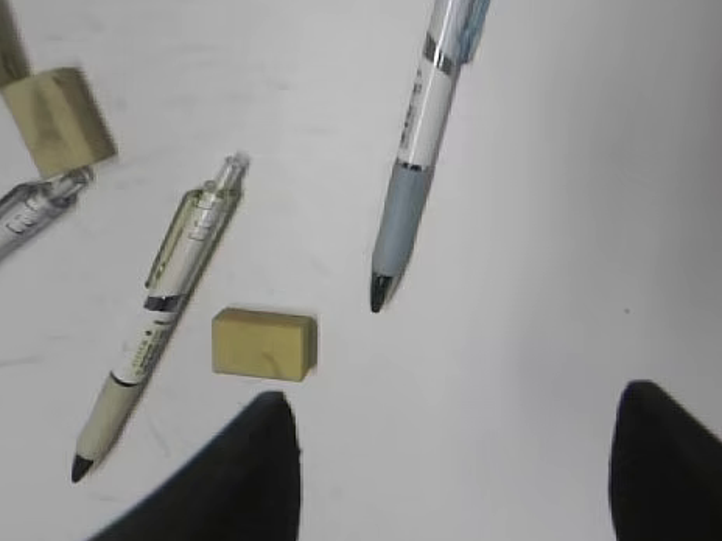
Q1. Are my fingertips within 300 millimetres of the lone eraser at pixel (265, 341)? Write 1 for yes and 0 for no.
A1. 1

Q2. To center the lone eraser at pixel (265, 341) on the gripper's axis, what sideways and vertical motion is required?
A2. left by 64 millimetres, then down by 54 millimetres

